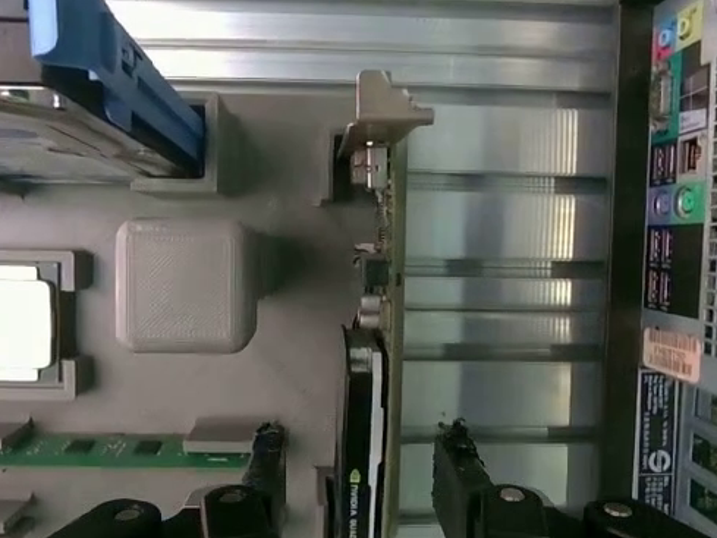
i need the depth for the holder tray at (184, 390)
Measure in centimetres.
~26 centimetres
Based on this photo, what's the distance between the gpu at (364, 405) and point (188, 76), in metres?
~0.17 metres
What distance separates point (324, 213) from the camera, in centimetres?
~26 centimetres
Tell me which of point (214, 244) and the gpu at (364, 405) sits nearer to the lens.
point (214, 244)
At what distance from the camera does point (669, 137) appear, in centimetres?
~24 centimetres
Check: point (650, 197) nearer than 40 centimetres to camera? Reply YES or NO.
YES
